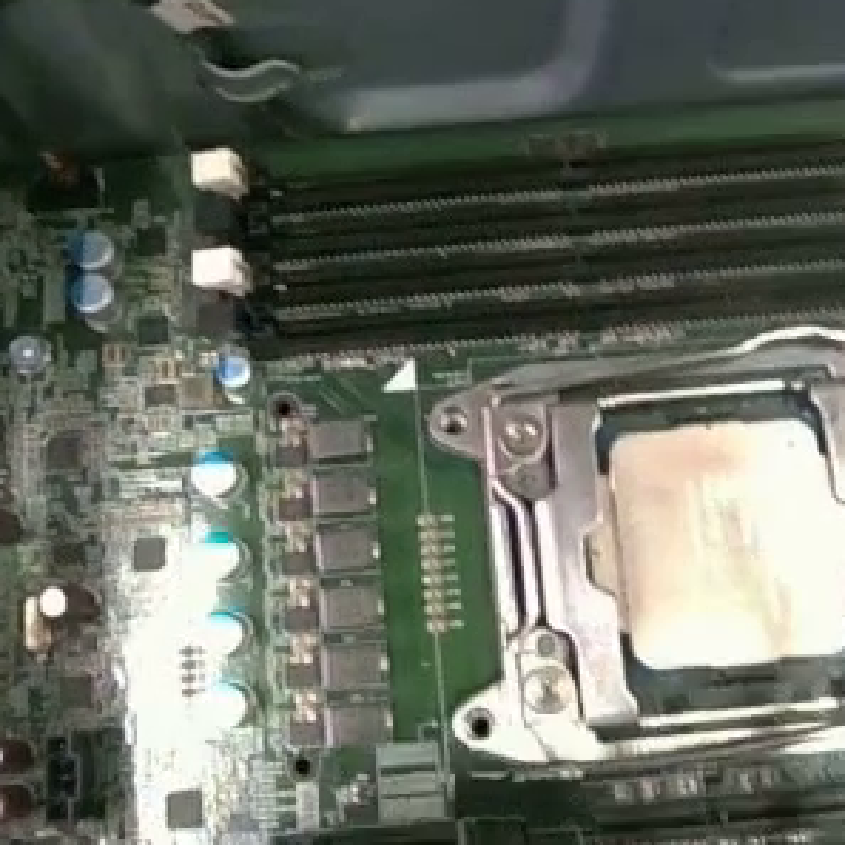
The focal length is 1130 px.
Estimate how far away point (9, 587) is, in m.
0.21
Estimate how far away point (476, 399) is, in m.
0.22
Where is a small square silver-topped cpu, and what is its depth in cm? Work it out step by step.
Pixel: (735, 541)
Endpoints: (726, 421), (747, 664)
Apparent size = √((747 - 726)² + (664 - 421)²) = 244 px
Physical size ≈ 4.4 cm
Distance from the camera = focal length · physical size / apparent size = 1130 · 4.4 / 244 = 20.4 cm
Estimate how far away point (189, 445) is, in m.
0.22
